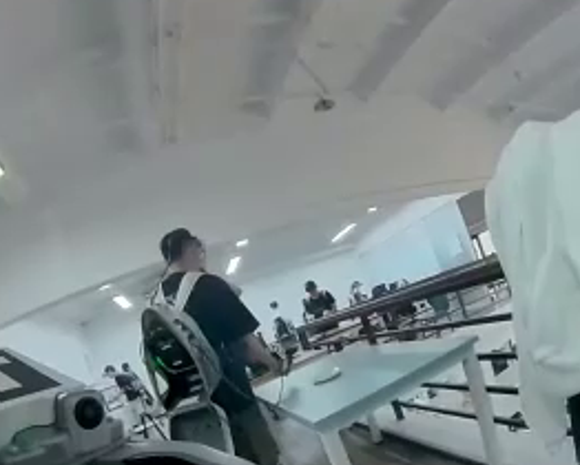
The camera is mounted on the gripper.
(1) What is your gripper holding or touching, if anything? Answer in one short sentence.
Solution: I can't see my gripper clearly holding or touching anything.
(2) Which of these is closer to the viewer: the garment at (574,288) or the surface at (255,169)?
Solution: The garment at (574,288).
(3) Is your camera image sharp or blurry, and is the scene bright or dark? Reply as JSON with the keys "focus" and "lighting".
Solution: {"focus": "blurry", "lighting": "bright"}
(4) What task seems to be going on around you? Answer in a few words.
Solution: Unclear; people working at tables
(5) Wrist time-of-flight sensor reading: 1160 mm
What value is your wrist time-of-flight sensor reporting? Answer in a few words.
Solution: 1160 mm
